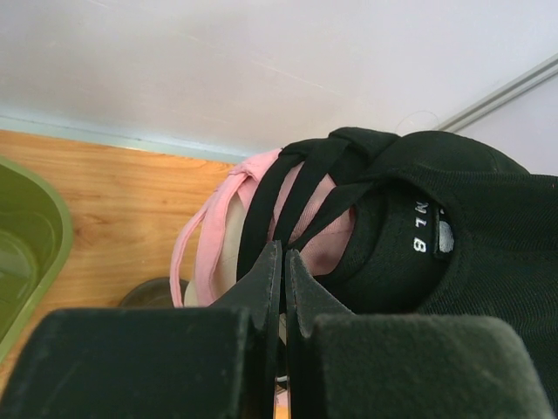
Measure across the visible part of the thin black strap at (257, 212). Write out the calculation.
True size ≈ 1.2 cm
Edges: (248, 208), (272, 218)
Apparent size = √((272 − 248)² + (218 − 208)²) = 26 px
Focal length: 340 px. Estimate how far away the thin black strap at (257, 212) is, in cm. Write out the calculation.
Distance from the camera = focal length × true size / apparent size = 340 × 1.2 / 26 = 15.7 cm
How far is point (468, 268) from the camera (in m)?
0.128
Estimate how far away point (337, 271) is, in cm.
13.8
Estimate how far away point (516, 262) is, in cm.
13.1
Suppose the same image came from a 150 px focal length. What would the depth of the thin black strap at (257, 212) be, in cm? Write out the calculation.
Distance from the camera = focal length × true size / apparent size = 150 × 1.2 / 26 = 6.9 cm
